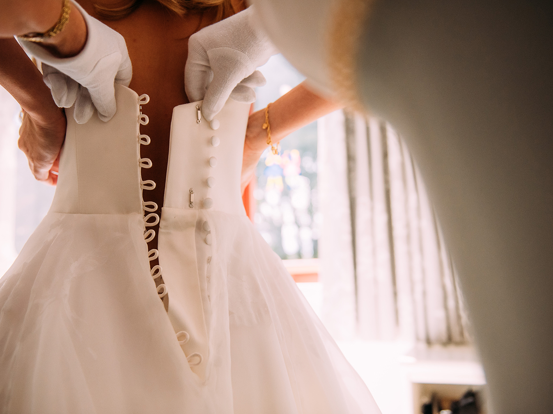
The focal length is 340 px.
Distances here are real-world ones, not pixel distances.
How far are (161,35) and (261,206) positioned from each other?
154 centimetres

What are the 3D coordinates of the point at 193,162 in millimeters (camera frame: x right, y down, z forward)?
(-127, -68, 524)

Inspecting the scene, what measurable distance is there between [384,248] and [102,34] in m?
1.61

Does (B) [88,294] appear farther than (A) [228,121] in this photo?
No

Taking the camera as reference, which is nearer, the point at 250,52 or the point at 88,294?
the point at 88,294

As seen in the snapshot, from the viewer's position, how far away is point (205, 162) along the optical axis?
1.76ft

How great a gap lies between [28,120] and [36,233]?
225mm

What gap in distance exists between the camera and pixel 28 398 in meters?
0.33

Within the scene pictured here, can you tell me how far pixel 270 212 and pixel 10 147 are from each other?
1585mm

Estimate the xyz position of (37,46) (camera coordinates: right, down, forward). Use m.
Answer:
(-0.24, -0.16, 0.34)

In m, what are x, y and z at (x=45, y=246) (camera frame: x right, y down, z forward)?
(-0.32, 0.05, 0.47)

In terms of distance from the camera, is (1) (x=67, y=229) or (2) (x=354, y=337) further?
(2) (x=354, y=337)

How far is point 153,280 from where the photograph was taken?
1.41 ft

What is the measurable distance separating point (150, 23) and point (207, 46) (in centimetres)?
18

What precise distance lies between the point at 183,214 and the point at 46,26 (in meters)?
0.27

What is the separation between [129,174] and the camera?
0.48 meters

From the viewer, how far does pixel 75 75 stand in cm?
39

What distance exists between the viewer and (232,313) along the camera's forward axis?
46 cm

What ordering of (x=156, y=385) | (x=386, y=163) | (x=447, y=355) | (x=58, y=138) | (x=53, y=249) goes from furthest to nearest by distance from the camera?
(x=386, y=163) → (x=447, y=355) → (x=58, y=138) → (x=53, y=249) → (x=156, y=385)

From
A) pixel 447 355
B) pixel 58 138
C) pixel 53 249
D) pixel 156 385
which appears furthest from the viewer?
pixel 447 355

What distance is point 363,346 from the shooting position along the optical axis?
1.71 metres

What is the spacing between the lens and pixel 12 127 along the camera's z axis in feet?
6.65

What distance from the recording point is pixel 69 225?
1.55ft
